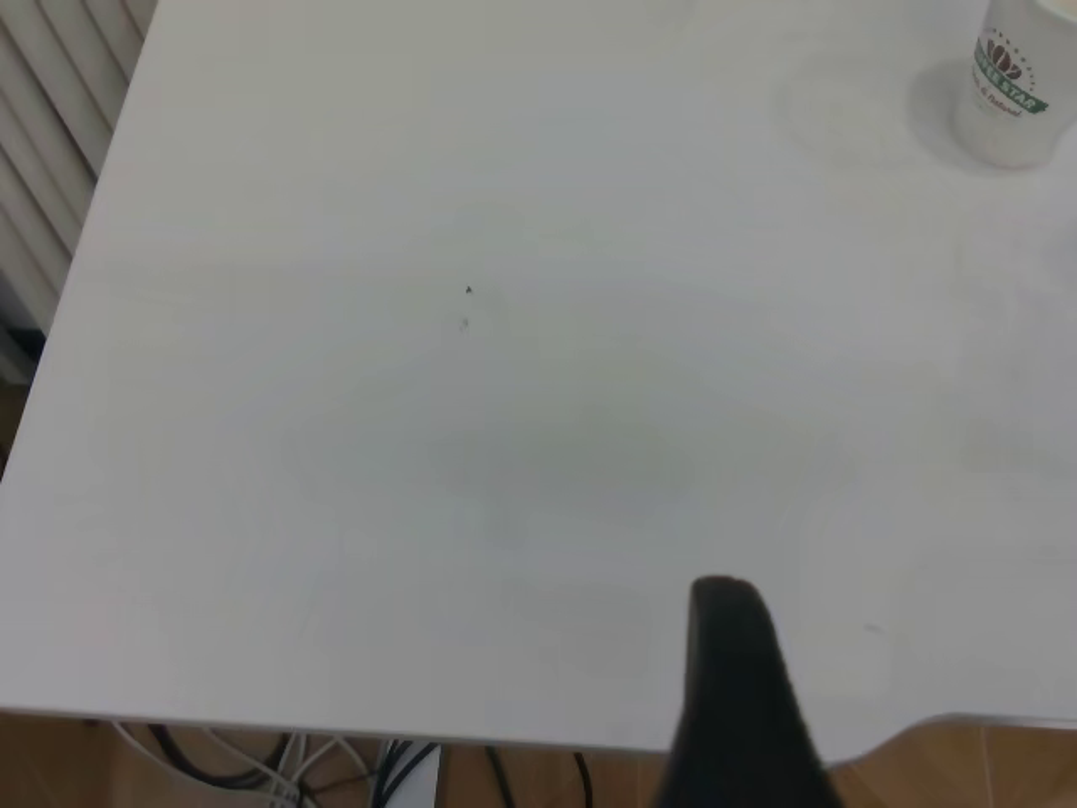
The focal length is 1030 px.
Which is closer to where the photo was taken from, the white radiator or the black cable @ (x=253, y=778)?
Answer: white radiator
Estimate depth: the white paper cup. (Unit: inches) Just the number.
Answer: 21.6
